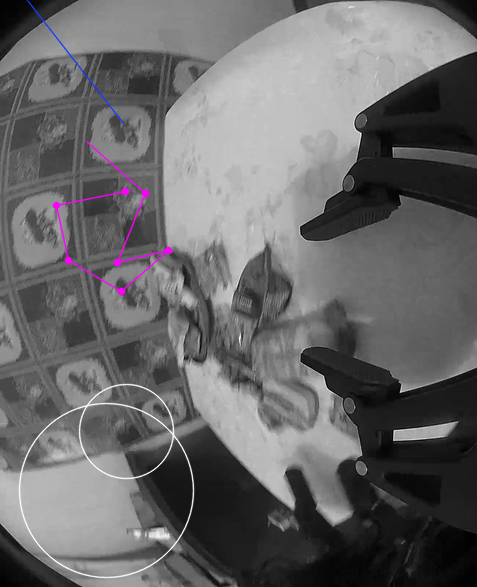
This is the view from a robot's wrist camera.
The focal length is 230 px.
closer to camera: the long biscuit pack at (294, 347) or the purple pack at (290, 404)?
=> the long biscuit pack
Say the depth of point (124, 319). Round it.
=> about 14in
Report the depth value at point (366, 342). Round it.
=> about 5in
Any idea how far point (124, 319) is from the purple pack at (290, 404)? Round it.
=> about 13in
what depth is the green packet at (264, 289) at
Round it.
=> about 6in
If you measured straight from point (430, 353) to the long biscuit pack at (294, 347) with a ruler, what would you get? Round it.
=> about 3in
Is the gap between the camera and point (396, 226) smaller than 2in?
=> no
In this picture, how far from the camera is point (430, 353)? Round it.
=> about 3in
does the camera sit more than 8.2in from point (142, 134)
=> yes
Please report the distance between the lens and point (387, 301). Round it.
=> about 4in
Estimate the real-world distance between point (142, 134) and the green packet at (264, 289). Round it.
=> about 14in
